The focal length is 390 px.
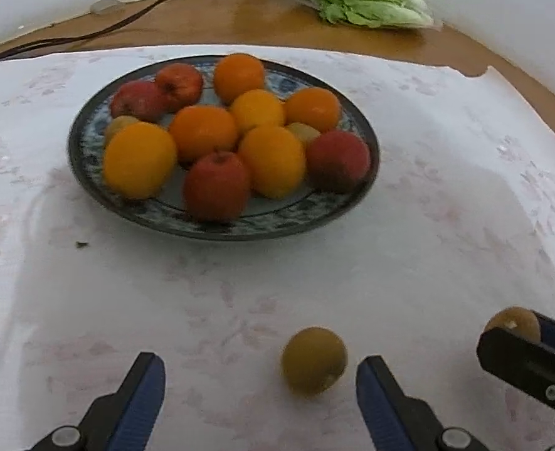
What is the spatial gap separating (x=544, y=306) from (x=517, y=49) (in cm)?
53.2

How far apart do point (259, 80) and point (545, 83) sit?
54.4 cm

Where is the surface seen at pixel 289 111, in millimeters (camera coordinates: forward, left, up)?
(216, -7, 66)

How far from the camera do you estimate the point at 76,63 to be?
28.5 cm

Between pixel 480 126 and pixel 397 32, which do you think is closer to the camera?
pixel 480 126

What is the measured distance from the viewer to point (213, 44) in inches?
13.11

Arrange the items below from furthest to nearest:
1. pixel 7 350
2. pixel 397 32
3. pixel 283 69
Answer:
pixel 397 32 > pixel 283 69 > pixel 7 350

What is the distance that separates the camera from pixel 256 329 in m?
0.150

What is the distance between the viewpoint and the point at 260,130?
0.590 ft

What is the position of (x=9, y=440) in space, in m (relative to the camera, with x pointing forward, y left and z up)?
(0.099, 0.098, -0.077)

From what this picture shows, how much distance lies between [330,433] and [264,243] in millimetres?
90

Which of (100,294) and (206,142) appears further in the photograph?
(206,142)

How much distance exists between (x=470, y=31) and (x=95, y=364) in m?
0.712

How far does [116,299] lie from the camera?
0.147 metres

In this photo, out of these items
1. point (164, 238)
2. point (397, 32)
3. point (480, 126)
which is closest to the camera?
point (164, 238)

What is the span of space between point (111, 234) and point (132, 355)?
0.062 m

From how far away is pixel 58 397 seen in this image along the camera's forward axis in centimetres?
11.5

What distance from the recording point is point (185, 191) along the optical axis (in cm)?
16.5

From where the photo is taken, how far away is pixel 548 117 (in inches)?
15.73

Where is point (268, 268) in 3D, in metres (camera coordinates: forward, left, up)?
(0.170, 0.004, -0.019)

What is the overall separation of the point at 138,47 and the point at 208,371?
0.306 metres

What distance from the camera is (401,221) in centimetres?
20.5

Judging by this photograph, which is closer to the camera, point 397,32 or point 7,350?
point 7,350
